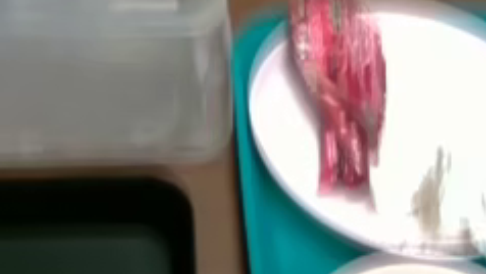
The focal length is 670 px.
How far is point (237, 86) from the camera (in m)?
0.398
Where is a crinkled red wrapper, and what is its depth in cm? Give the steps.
Pixel: (331, 23)
Edges: (311, 91), (385, 77)
Size in the image = sqrt((385 - 311)^2 + (91 - 77)^2) = 75 px
Real size: about 4.6 cm
Distance = focal length * real size / size in the image = 670 * 4.6 / 75 = 41.1 cm
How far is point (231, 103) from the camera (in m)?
0.397
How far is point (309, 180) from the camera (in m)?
0.365
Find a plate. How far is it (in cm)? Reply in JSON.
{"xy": [468, 84], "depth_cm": 41.7}
